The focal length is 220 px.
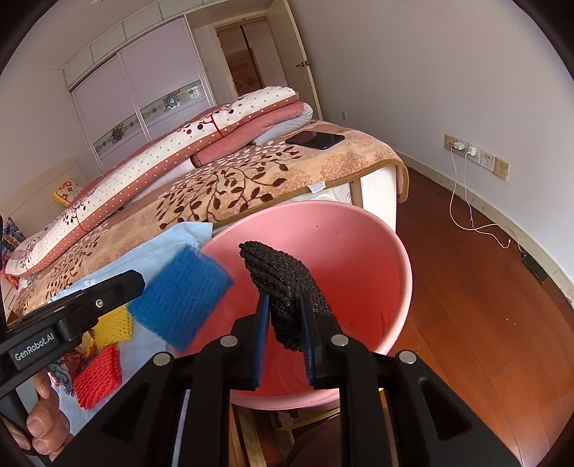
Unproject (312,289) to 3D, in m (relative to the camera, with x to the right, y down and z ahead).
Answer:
(0.016, 0.027, 0.130)

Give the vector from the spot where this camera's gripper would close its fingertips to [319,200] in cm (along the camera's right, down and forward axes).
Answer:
(3.8, -8.6, 12.1)

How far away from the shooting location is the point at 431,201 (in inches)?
37.92

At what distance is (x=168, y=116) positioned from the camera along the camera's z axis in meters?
1.97

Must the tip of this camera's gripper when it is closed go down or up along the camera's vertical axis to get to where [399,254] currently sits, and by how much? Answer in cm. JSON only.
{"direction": "up", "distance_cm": 2.8}

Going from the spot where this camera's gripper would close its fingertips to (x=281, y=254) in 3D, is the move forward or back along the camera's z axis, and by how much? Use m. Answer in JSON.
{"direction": "forward", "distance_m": 0.028}

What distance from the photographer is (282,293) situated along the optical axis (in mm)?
123

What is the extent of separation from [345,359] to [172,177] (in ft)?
2.21

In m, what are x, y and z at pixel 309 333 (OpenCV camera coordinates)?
(0.010, 0.036, 0.083)

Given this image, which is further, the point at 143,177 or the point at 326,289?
the point at 143,177

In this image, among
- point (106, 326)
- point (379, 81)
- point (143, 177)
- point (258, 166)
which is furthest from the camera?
point (379, 81)

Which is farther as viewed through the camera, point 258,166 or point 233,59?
point 233,59

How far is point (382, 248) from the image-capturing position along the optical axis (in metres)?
0.19

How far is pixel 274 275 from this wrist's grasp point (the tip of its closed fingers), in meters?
0.02

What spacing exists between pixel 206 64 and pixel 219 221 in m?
2.96

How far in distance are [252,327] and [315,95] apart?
2.67m

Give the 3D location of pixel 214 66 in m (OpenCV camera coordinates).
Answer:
(-0.929, -2.321, 2.100)

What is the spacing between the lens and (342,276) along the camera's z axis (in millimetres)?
279

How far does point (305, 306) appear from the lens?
0.338ft

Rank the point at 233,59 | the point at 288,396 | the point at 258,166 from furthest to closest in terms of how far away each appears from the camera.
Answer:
the point at 233,59 → the point at 258,166 → the point at 288,396

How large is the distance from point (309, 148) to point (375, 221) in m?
0.33

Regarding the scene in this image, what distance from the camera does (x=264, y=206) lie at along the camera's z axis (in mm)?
416

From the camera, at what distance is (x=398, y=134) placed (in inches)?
49.95

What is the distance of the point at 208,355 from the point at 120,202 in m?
0.73

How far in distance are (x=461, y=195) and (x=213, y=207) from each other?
120.6cm

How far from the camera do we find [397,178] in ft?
1.43
